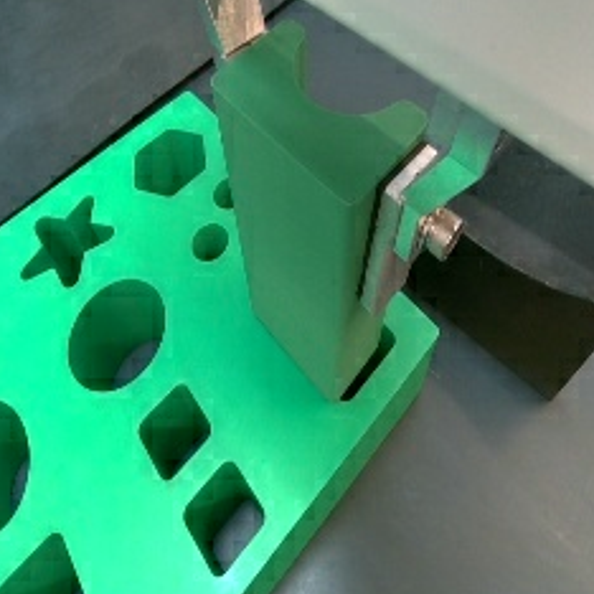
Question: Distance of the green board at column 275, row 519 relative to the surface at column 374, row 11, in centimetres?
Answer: Around 13.9 cm.

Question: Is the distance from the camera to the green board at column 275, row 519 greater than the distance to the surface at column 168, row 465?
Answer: No.

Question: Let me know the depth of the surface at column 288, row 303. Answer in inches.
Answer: Around 6.3 in.

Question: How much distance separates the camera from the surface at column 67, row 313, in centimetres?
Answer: Around 21.1 cm.

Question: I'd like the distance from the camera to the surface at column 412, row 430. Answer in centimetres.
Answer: Around 22.2 cm.

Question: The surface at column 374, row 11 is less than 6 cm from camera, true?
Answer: No.

